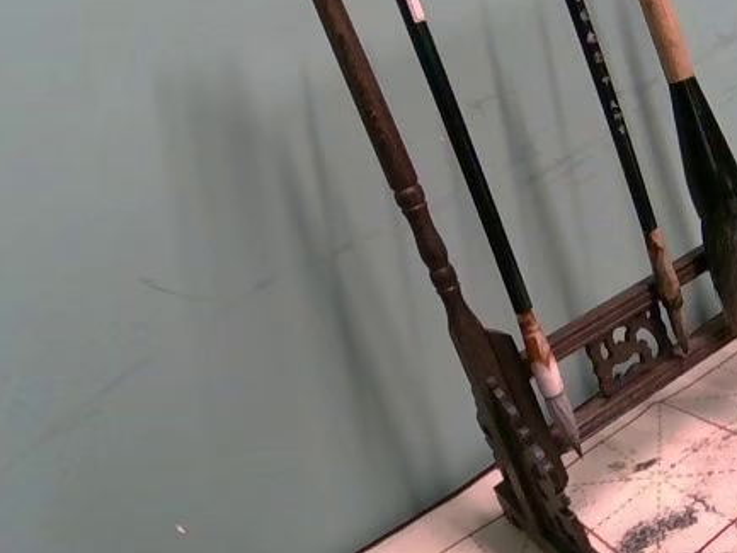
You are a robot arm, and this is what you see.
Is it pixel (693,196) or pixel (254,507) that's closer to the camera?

pixel (693,196)

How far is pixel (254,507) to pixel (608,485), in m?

0.211

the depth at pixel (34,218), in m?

0.333

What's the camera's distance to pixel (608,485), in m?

0.272

